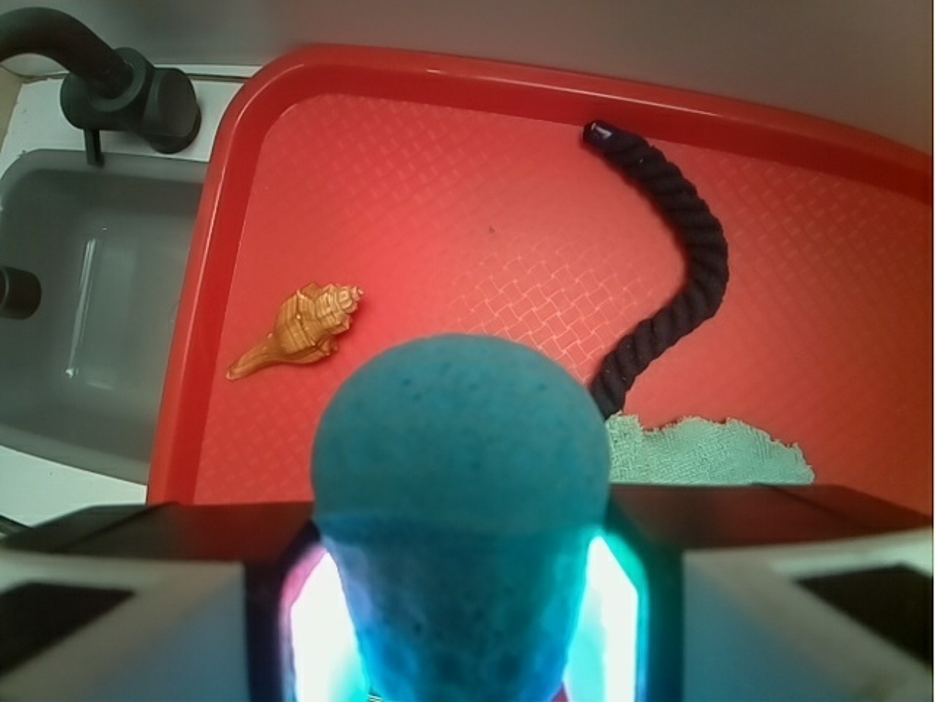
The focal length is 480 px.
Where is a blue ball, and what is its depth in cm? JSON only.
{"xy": [460, 497], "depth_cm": 6.3}
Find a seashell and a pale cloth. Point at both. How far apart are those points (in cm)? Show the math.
Seashell: at (298, 329), depth ~ 22.0 cm
Pale cloth: at (701, 449), depth ~ 22.4 cm
Gap in the image plane ~ 19.7 cm
Depth gap = 22.4 - 22.0 = 0.4 cm
Distance = sqrt(gap in the image plane**2 + depth gap**2) = sqrt(19.7**2 + 0.4**2) = 19.7 cm
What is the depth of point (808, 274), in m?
0.228
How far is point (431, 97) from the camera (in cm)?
24.3
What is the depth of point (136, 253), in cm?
27.4
